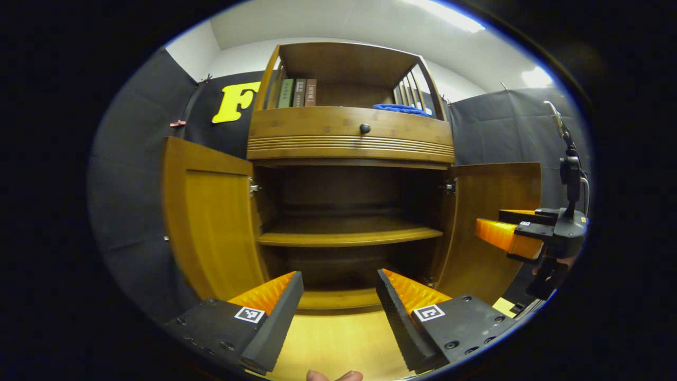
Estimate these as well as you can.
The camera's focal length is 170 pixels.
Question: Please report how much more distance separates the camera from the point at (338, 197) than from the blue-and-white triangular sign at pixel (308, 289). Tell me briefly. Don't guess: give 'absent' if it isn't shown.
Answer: absent

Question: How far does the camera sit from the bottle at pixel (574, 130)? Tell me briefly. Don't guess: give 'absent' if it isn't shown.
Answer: absent

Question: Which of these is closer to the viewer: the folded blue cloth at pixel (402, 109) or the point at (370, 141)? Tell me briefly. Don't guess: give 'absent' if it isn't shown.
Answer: The closer one is the point at (370, 141).

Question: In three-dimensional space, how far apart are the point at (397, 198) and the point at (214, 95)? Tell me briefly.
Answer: Around 128.2 centimeters, point to point.

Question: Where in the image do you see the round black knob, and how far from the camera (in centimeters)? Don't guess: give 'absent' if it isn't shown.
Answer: (365, 128), 36.3 centimeters

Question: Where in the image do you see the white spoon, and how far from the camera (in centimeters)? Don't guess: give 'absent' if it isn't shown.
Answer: absent

